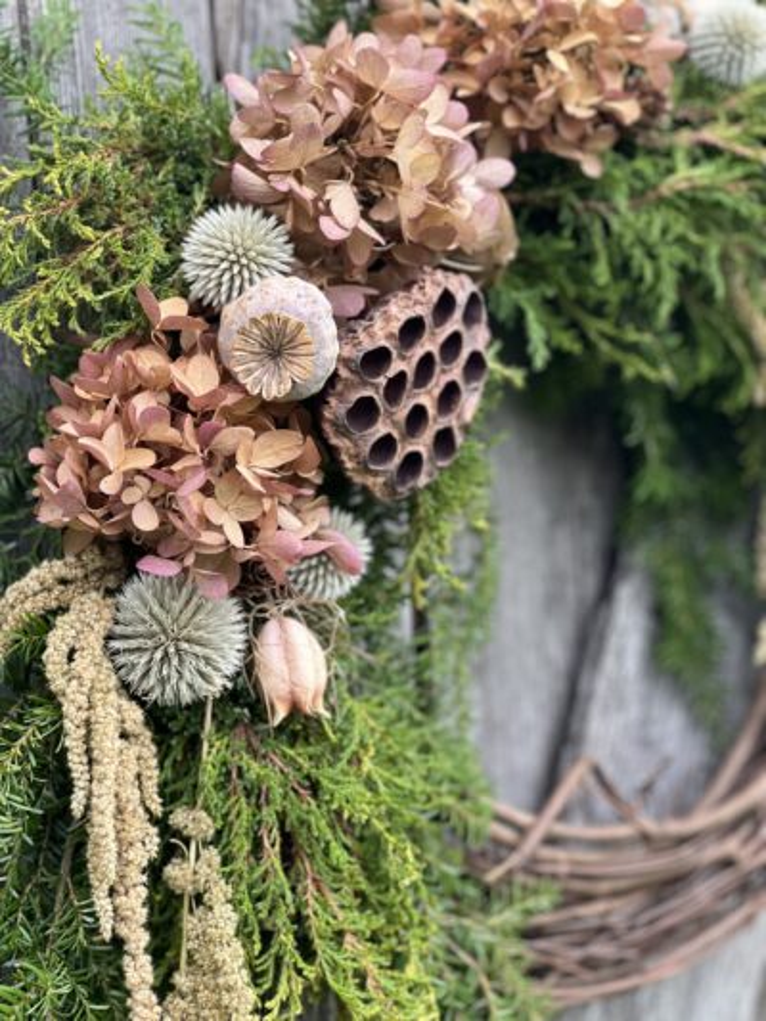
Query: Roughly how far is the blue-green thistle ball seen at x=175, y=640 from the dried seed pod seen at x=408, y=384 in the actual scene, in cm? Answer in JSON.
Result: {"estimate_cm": 11.2}
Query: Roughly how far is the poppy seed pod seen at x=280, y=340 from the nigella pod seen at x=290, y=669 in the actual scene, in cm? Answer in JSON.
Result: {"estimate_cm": 10.4}
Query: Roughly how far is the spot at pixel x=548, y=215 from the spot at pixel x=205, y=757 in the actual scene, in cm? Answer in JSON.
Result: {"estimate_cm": 26.4}
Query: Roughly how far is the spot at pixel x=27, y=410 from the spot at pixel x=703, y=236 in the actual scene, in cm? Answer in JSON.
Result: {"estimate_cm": 28.0}
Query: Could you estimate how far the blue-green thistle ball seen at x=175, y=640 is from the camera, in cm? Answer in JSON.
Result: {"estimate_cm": 57.0}
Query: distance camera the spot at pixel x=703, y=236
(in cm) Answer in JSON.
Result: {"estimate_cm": 72.9}
